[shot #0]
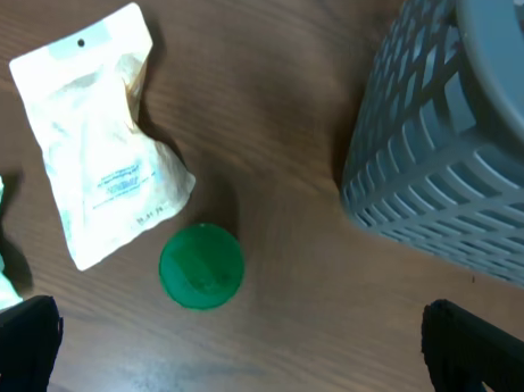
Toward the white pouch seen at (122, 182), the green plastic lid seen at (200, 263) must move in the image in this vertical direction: up.
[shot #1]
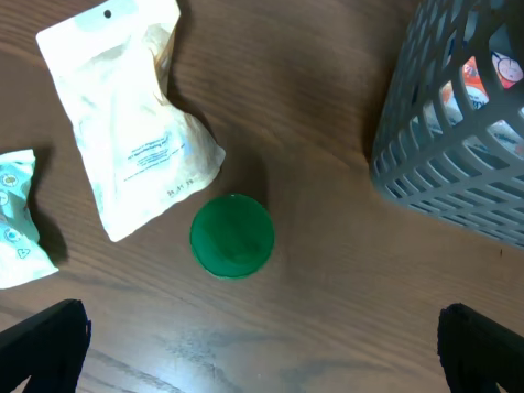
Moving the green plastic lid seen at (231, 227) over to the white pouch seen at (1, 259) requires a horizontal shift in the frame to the left.
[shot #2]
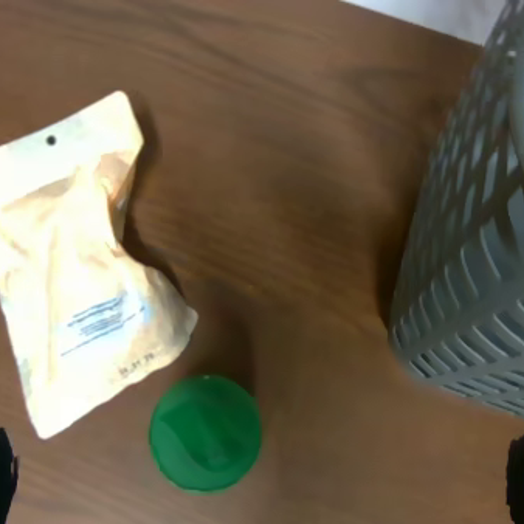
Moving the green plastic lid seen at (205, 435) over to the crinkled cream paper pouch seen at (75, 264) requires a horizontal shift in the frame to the left.
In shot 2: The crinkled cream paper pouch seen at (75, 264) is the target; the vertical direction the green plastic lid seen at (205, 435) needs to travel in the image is up.
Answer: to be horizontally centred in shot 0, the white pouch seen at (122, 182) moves right.
